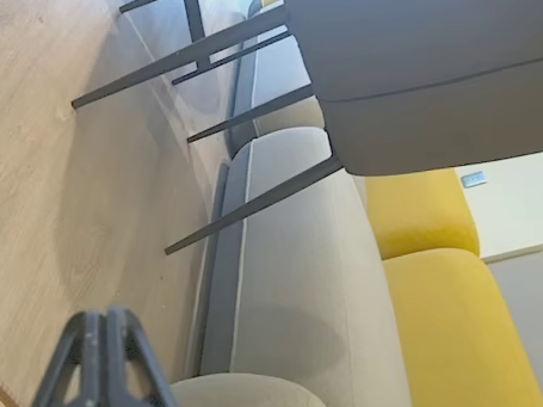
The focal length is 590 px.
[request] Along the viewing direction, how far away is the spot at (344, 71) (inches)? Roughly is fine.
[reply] 42 in
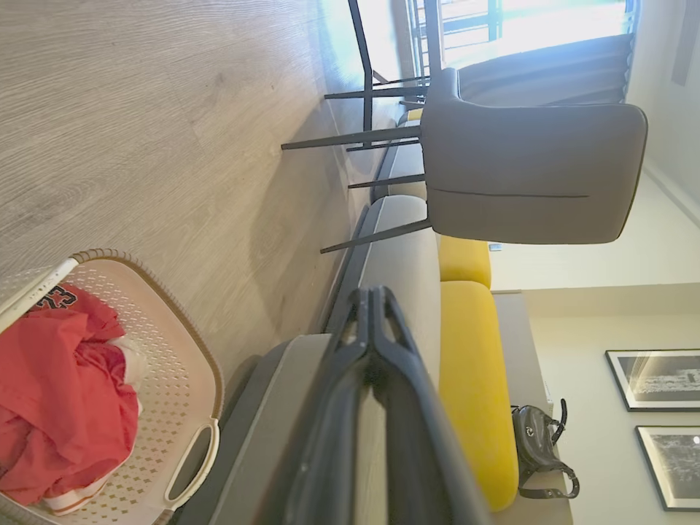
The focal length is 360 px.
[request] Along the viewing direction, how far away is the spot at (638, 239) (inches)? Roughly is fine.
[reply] 107 in
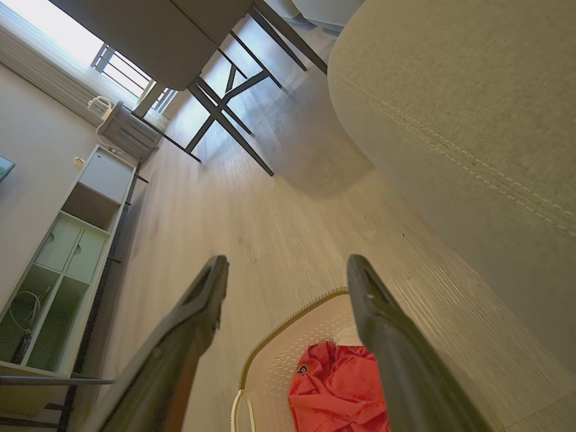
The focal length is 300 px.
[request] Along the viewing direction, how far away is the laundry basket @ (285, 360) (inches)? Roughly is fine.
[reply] 22 in
